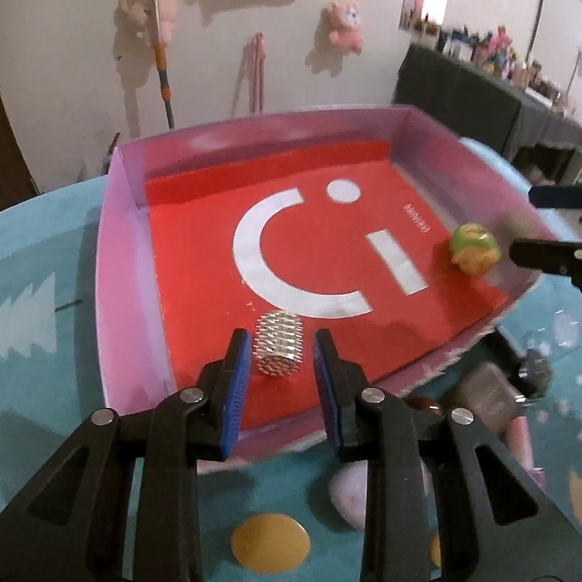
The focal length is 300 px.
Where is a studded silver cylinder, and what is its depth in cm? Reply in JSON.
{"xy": [279, 343], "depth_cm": 15.0}
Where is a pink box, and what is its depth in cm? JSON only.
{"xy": [123, 264], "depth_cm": 16.4}
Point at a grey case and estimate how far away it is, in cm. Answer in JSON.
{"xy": [486, 396], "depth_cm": 13.9}
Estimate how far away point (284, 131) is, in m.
0.256
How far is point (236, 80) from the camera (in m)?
1.031
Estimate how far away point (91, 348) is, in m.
0.167
